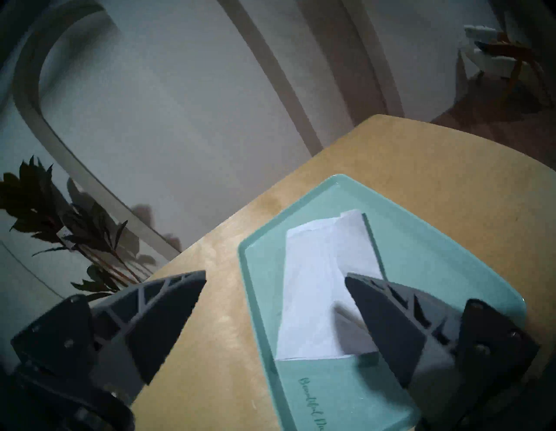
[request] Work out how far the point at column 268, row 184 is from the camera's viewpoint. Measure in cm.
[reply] 147.9 centimeters.
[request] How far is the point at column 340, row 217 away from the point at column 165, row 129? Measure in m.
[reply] 1.385 meters.
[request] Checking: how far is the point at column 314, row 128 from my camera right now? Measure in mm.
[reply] 1569 millimeters.
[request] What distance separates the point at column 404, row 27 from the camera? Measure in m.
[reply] 1.169 meters.
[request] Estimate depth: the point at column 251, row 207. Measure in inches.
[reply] 19.7 inches.
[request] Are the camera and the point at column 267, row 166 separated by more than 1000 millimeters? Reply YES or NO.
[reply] YES.
